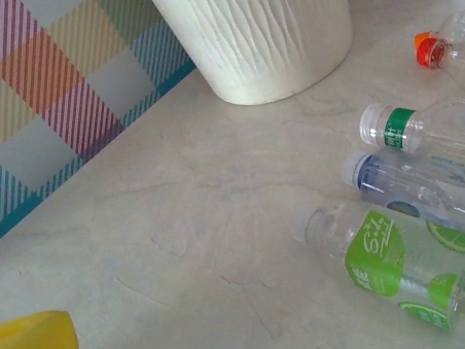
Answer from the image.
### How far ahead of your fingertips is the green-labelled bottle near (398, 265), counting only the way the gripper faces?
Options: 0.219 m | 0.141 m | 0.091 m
0.141 m

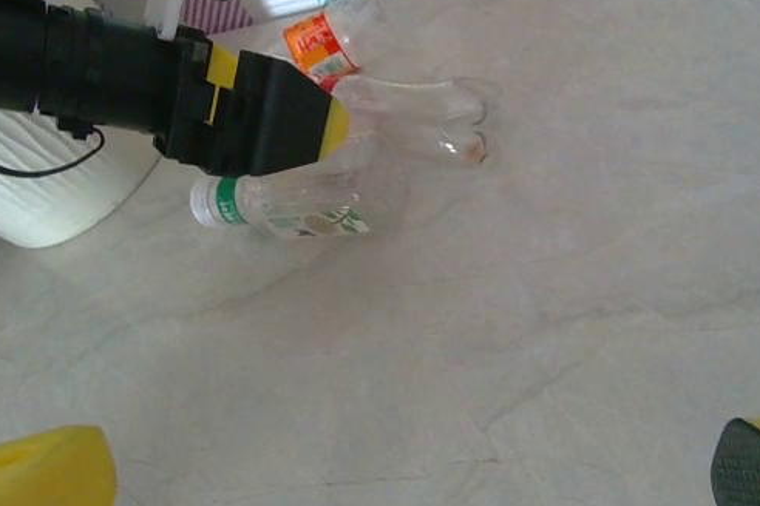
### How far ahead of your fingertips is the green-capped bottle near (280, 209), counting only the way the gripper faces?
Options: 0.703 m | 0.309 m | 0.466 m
0.309 m

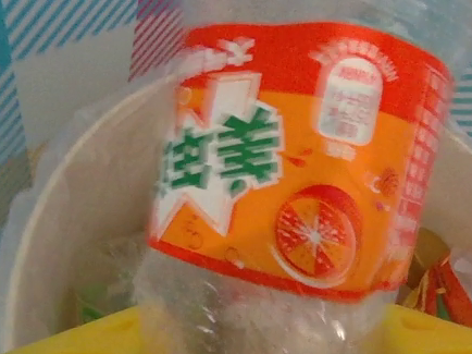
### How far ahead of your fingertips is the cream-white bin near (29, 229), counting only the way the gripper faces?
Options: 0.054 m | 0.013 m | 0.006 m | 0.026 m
0.054 m

